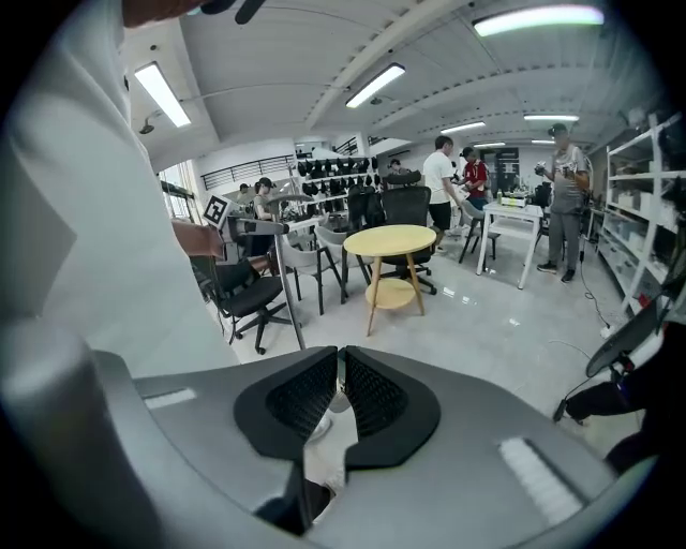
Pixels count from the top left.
(1) Locate the round wooden table with one point.
Solution: (406, 240)
